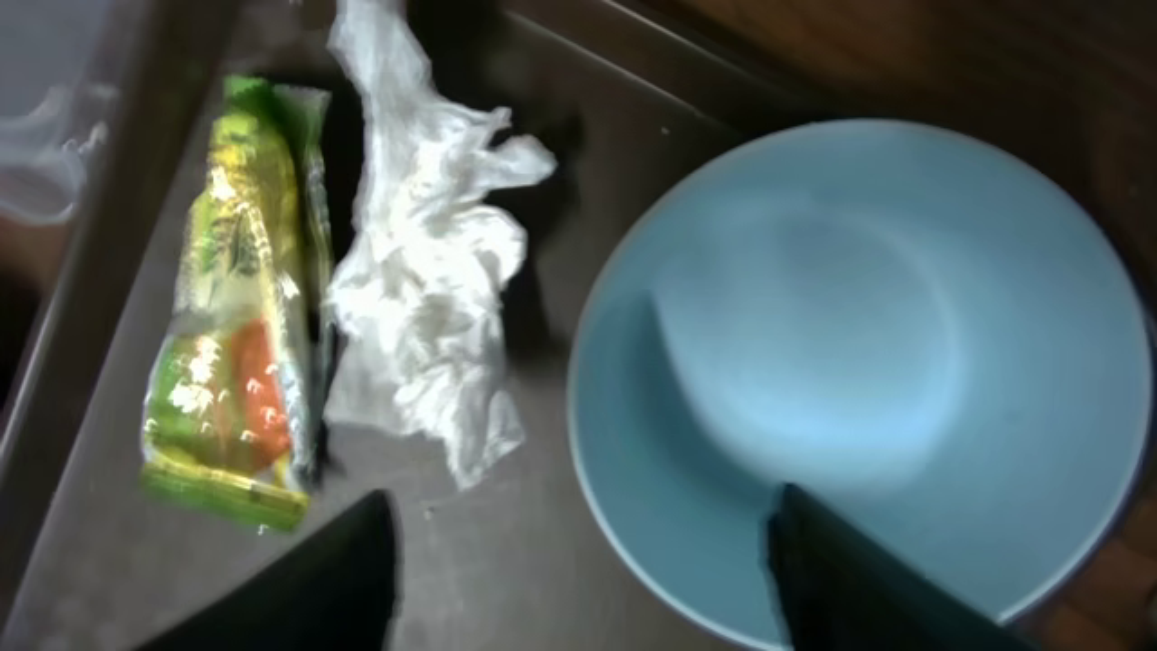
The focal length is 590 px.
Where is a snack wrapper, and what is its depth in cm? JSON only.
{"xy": [235, 396], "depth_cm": 18.3}
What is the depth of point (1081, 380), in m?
0.129
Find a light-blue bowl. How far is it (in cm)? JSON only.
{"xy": [861, 331], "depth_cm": 16.9}
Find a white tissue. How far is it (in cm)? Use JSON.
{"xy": [427, 268], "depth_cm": 15.7}
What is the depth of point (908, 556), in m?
0.151
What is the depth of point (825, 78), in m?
0.165
